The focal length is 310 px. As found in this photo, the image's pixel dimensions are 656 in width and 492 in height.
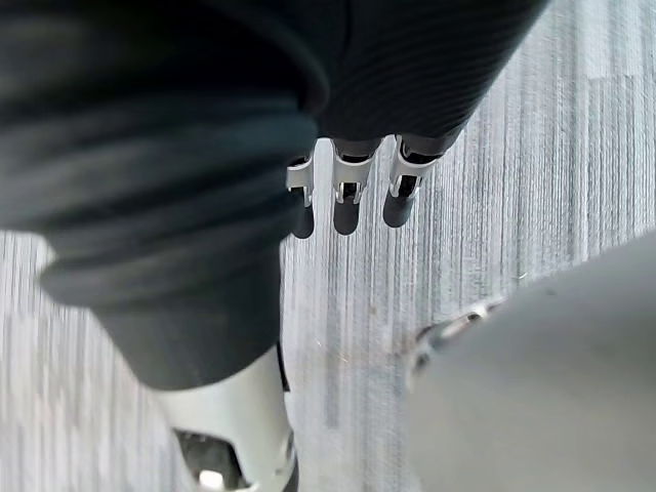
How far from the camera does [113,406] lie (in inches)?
29.40

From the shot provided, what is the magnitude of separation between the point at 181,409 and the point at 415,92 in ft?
0.304

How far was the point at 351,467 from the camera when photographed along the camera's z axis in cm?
54.7

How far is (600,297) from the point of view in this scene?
0.489 feet

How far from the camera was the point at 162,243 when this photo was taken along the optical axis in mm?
54

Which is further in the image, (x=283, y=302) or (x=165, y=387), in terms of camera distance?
(x=283, y=302)

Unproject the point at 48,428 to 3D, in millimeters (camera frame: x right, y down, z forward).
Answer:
(-741, 464, 837)

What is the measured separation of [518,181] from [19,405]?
136.1 centimetres

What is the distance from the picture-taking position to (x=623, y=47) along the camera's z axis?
438 mm

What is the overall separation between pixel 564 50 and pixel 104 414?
1.173 meters

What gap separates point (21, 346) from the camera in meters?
0.884

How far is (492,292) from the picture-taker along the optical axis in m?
0.485

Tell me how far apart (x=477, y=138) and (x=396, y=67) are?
0.512 m

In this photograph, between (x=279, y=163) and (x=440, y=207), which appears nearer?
(x=279, y=163)

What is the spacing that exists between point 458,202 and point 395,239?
0.116 m

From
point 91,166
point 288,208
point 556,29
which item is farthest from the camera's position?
point 556,29

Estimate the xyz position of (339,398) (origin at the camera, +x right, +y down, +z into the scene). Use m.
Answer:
(0.035, 0.249, 0.556)

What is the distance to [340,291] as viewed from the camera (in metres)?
0.560

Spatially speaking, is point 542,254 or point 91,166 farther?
point 542,254

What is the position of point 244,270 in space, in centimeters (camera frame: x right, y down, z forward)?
(-1.6, 0.2, 6.4)

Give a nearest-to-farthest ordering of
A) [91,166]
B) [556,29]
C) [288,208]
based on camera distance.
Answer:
[91,166] < [288,208] < [556,29]

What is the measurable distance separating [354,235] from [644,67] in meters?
0.483

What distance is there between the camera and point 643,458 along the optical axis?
0.116m
